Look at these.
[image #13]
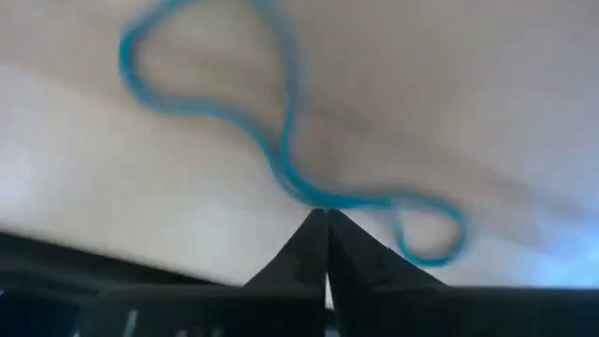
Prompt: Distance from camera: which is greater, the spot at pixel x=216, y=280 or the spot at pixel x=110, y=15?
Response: From the camera's viewpoint, the farther of the spot at pixel x=216, y=280 and the spot at pixel x=110, y=15 is the spot at pixel x=216, y=280.

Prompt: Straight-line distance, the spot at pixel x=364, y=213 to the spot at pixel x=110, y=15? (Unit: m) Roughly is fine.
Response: The estimated distance from the spot at pixel x=110, y=15 to the spot at pixel x=364, y=213 is 0.10 m.

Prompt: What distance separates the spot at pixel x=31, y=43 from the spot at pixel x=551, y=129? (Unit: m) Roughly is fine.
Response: The vector from the spot at pixel x=31, y=43 to the spot at pixel x=551, y=129 has a length of 0.15 m.

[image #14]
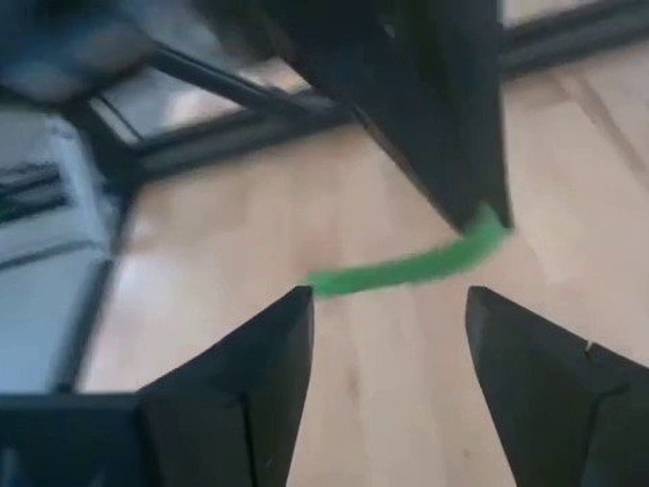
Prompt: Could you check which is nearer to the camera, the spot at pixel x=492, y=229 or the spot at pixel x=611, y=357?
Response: Comparing the spot at pixel x=492, y=229 with the spot at pixel x=611, y=357, the nearer to the camera is the spot at pixel x=611, y=357.

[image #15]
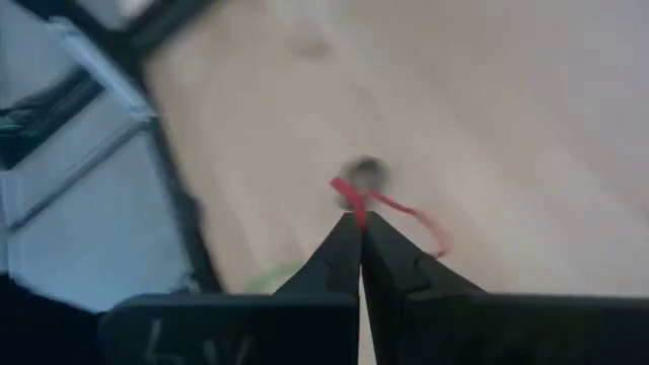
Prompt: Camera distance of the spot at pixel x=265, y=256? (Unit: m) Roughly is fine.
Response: From where the picture was taken, the spot at pixel x=265, y=256 is about 0.33 m away.

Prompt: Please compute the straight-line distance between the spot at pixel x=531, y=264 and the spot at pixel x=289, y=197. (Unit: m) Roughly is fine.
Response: The spot at pixel x=289, y=197 lies at a distance from the spot at pixel x=531, y=264 of about 0.22 m.

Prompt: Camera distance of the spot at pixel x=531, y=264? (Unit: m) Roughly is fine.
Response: The spot at pixel x=531, y=264 has a depth from the camera of 0.25 m.

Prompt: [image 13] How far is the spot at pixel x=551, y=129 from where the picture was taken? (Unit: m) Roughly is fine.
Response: The spot at pixel x=551, y=129 appears at a camera distance of 0.10 m.

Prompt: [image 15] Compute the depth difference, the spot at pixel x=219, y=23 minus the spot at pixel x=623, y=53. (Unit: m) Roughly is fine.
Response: The spot at pixel x=219, y=23 is farther from the camera than the spot at pixel x=623, y=53 by 0.20 m.

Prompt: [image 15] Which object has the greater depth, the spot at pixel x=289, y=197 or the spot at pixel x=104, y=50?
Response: Looking at the spot at pixel x=289, y=197 and the spot at pixel x=104, y=50, the one further back is the spot at pixel x=104, y=50.

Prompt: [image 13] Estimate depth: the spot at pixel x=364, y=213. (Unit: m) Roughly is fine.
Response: The distance from the camera to the spot at pixel x=364, y=213 is 0.12 m.

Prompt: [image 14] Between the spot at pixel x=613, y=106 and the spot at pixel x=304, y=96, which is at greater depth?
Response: Comparing the spot at pixel x=613, y=106 with the spot at pixel x=304, y=96, the object at greater depth is the spot at pixel x=304, y=96.

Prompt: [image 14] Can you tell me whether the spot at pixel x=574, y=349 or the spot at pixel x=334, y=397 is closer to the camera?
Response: Of the spot at pixel x=574, y=349 and the spot at pixel x=334, y=397, the one in front from the camera's view is the spot at pixel x=574, y=349.

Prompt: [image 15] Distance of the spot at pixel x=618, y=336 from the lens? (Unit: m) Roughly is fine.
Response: The spot at pixel x=618, y=336 lies at roughly 0.04 m from the camera.

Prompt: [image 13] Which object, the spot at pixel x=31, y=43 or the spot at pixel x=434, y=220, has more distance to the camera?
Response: Comparing the spot at pixel x=434, y=220 and the spot at pixel x=31, y=43, the more distant object is the spot at pixel x=434, y=220.

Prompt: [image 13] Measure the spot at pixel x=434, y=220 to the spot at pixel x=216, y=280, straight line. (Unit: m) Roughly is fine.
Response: Between the spot at pixel x=434, y=220 and the spot at pixel x=216, y=280, the distance is 0.10 m.

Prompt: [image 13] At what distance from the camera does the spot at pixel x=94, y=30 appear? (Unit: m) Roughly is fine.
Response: The z-distance from the camera to the spot at pixel x=94, y=30 is 0.08 m.

